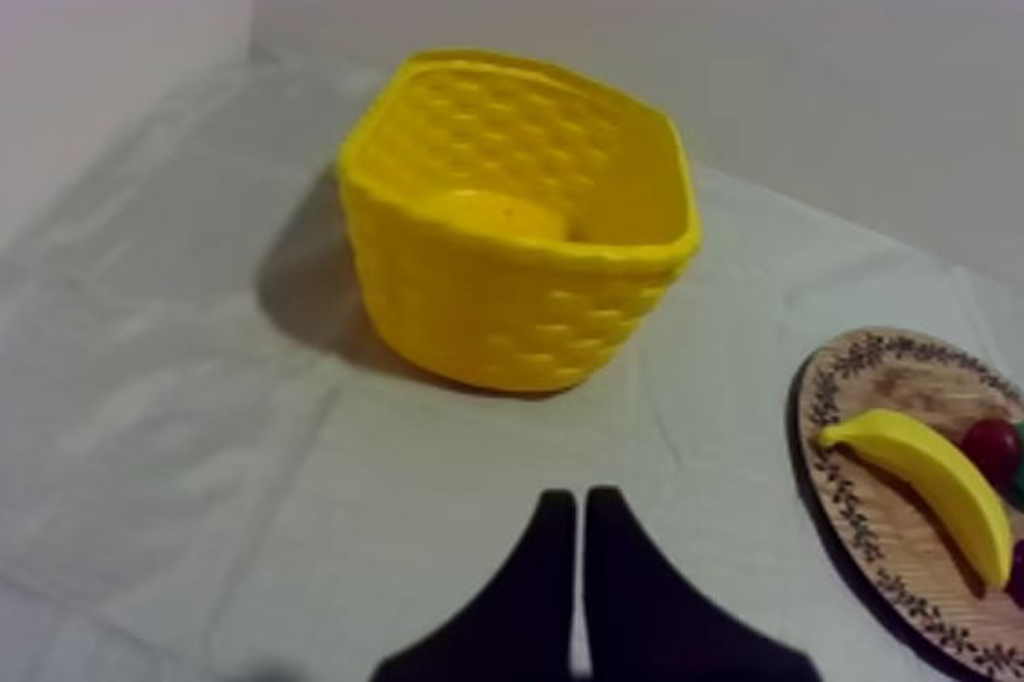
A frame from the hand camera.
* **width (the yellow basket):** 17.2 centimeters.
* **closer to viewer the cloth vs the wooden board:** The cloth.
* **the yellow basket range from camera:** 31.4 centimeters.
